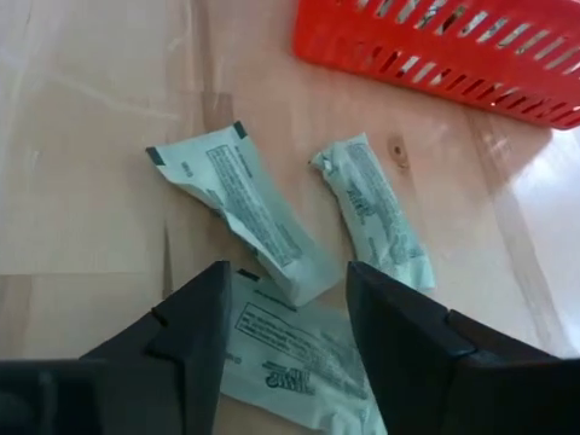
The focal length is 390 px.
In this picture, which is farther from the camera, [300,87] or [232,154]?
[300,87]

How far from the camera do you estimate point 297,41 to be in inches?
5.64

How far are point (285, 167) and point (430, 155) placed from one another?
59 millimetres

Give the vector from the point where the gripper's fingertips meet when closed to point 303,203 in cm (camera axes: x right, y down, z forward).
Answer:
(0.2, -2.3, 1.8)

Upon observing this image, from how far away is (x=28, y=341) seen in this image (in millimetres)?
91

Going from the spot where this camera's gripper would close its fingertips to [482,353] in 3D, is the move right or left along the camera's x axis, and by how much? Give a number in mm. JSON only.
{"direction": "right", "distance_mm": 27}

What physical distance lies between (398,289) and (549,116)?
125 mm

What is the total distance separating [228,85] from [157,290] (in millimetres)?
76

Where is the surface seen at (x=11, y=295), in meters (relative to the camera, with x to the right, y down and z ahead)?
(-0.070, 0.020, 0.093)

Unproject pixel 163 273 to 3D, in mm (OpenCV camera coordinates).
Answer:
(-35, 15, 107)

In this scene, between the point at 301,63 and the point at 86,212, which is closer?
the point at 86,212

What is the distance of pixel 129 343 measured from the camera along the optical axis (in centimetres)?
6.1

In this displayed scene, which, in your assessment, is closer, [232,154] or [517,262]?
[232,154]

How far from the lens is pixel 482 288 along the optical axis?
0.447ft

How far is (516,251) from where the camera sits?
14.7 cm

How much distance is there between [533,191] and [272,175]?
10.6 cm

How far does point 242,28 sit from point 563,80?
117 mm

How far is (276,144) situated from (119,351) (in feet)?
0.296

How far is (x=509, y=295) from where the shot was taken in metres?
0.138

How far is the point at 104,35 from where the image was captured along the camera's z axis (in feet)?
0.430

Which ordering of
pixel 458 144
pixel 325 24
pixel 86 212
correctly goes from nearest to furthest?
pixel 86 212 < pixel 325 24 < pixel 458 144

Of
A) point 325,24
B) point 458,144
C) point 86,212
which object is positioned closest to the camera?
point 86,212

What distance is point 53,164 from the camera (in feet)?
0.357

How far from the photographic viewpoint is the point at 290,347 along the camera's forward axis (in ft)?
0.345

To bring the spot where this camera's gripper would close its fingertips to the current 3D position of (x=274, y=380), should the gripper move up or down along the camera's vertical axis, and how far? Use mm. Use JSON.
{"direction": "down", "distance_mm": 24}

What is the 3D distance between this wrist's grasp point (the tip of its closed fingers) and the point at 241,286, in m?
0.016

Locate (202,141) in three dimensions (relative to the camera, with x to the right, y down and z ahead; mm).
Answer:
(-28, -24, 122)
